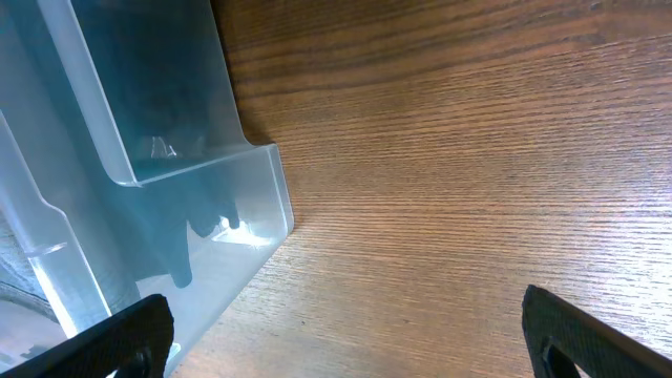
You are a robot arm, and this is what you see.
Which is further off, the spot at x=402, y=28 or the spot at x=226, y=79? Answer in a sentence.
Of the spot at x=402, y=28 and the spot at x=226, y=79, the one with the larger depth is the spot at x=226, y=79.
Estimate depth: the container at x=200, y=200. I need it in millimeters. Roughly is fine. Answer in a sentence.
The container at x=200, y=200 has a depth from the camera of 185 mm.
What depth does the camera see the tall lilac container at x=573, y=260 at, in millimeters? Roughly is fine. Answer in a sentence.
There isn't a tall lilac container in this view.
